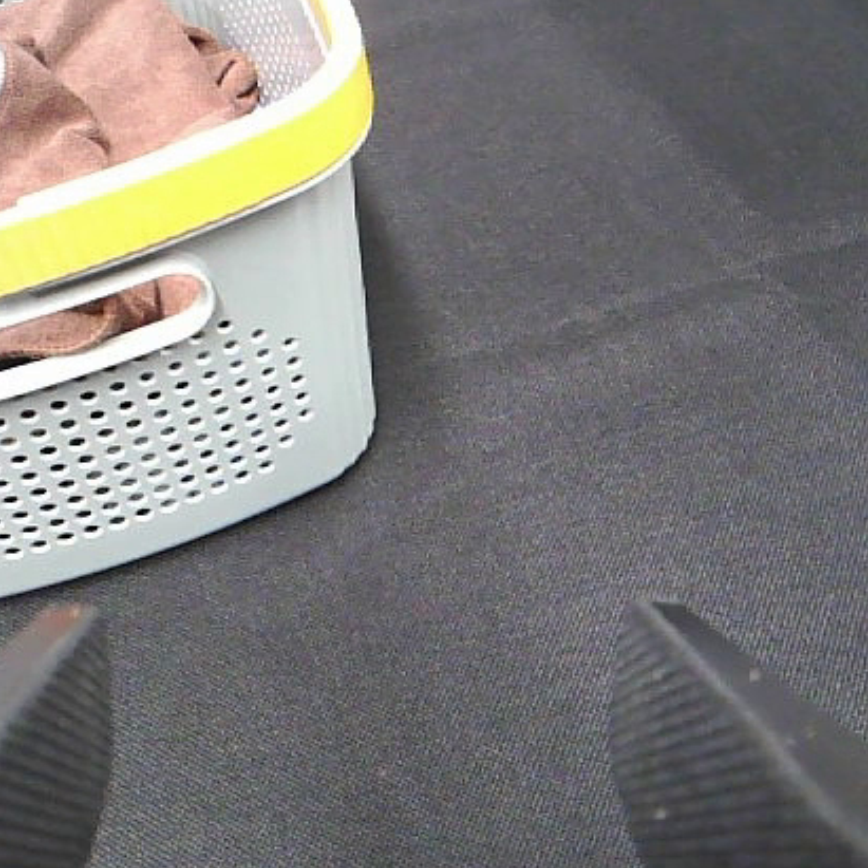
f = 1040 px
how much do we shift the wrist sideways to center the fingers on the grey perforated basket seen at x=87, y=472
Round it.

About 0.10 metres to the left.

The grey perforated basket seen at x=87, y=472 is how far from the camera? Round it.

The grey perforated basket seen at x=87, y=472 sits about 0.38 metres away.

